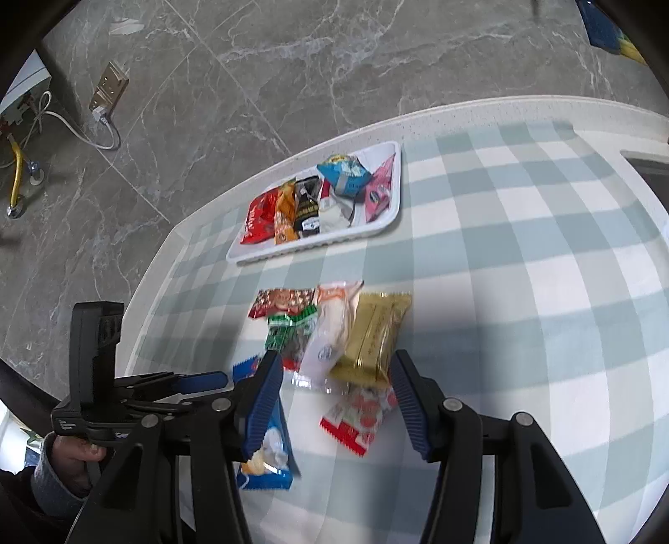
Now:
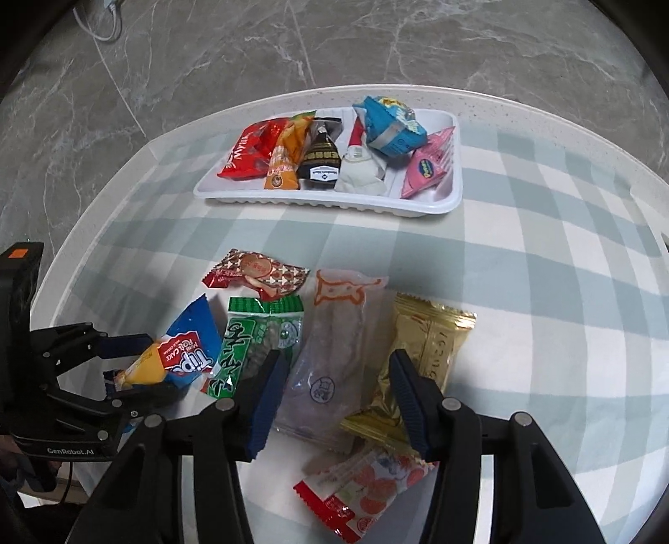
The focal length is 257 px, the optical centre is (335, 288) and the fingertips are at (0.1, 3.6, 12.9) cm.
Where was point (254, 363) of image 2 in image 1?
[286, 352]
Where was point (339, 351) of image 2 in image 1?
[334, 328]
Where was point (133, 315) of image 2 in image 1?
[200, 355]
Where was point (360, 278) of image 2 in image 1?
[345, 284]
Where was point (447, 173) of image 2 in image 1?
[389, 194]
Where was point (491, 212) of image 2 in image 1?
[433, 208]
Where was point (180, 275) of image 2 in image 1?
[231, 318]
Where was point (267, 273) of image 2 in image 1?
[288, 298]
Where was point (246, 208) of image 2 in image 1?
[267, 262]
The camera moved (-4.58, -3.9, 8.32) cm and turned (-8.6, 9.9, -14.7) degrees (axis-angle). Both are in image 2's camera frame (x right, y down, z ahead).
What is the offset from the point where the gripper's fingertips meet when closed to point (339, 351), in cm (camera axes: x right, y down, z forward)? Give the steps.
Same point in image 1: (334, 328)
Lens distortion: small
Corrected for the turn = (334, 328) rotated by (8.6, -9.9, 14.7) degrees = (284, 283)
Parallax in y = 283 − 351 = -68 px
Pixels from centre = 283 − 288 = -5 px
Depth = (focal length × move down − pixels from centre × move ahead) ÷ parallax = (257 × (-3.9) − (-5) × 8.32) ÷ (-68) = (-1002.3 − (-41.6)) ÷ (-68) = -960.7 ÷ (-68) = 14.1 cm
Right of the camera = (x − centre x) × depth ÷ focal length = (339 − 335) × 14.1 ÷ 257 = 0.2 cm
Down from the camera = (y − centre y) × depth ÷ focal length = (351 − 288) × 14.1 ÷ 257 = 3.5 cm
Offset = (right, down, depth) − fingertips = (0.2, 3.5, 14.1) − (0.1, 3.6, 12.9) = (0.1, -0.1, 1.2) cm
Between the fingers? maybe
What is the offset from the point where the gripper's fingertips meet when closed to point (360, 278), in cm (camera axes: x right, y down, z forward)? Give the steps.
Same point in image 1: (345, 284)
Lens distortion: small
Corrected for the turn = (345, 284) rotated by (8.6, -9.9, 14.7) degrees = (306, 242)
Parallax in x = 306 − 360 = -54 px
Pixels from centre = 306 − 335 = -29 px
Depth = (focal length × move right − pixels from centre × move ahead) ÷ parallax = (257 × (-4.58) − (-29) × 8.32) ÷ (-54) = (-1177.06 − (-241.28)) ÷ (-54) = -935.78 ÷ (-54) = 17.3 cm
Right of the camera = (x − centre x) × depth ÷ focal length = (360 − 335) × 17.3 ÷ 257 = 1.7 cm
Down from the camera = (y − centre y) × depth ÷ focal length = (278 − 288) × 17.3 ÷ 257 = -0.7 cm
Offset = (right, down, depth) − fingertips = (1.7, -0.7, 17.3) − (0.1, 3.6, 12.9) = (1.6, -4.3, 4.4) cm
Between the fingers? no
